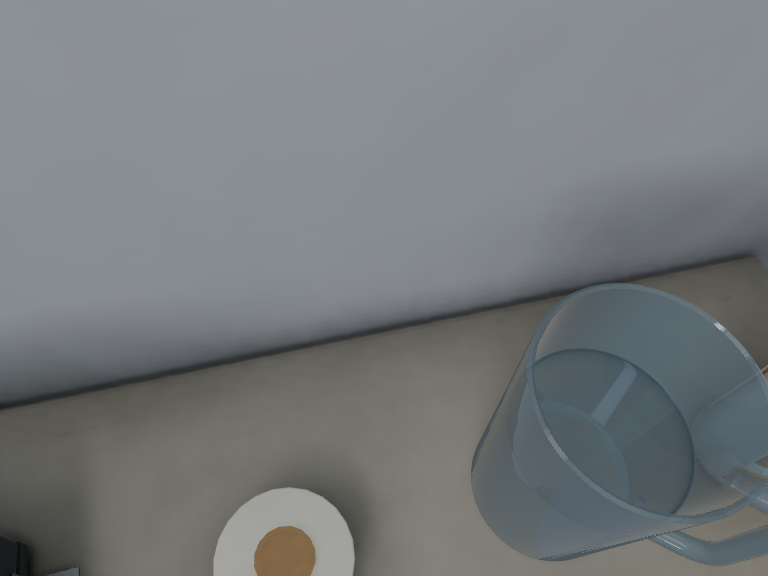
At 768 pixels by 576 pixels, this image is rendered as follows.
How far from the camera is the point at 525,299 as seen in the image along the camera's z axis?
42.9 centimetres

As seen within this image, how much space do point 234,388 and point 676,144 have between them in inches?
11.19

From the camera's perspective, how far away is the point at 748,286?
452mm

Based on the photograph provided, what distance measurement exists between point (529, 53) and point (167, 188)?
0.154 metres

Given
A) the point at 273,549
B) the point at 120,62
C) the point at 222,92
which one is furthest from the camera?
the point at 273,549

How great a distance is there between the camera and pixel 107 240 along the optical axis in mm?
261

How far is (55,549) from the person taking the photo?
12.32 inches

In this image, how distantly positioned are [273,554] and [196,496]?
0.085 metres

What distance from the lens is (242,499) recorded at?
13.20 inches

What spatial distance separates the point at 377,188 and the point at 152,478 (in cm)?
20.4

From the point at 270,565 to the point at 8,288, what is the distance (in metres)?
0.168

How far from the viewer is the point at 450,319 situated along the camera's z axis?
1.348 feet

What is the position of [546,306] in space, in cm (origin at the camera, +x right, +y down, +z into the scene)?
(11.3, 1.3, 42.4)

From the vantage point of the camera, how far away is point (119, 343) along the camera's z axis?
0.331 meters

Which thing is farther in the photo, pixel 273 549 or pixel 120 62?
pixel 273 549

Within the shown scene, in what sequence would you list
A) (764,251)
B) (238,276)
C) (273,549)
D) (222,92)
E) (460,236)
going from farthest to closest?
(764,251)
(460,236)
(238,276)
(273,549)
(222,92)

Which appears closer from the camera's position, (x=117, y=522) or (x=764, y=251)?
(x=117, y=522)

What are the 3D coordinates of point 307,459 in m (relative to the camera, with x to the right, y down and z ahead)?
(-0.044, 0.099, 0.351)

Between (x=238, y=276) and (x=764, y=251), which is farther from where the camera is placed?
(x=764, y=251)

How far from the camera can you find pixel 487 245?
0.353 metres

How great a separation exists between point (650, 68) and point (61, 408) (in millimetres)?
356

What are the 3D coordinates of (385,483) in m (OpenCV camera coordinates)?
(0.001, 0.112, 0.348)

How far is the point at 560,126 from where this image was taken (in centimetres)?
28.1
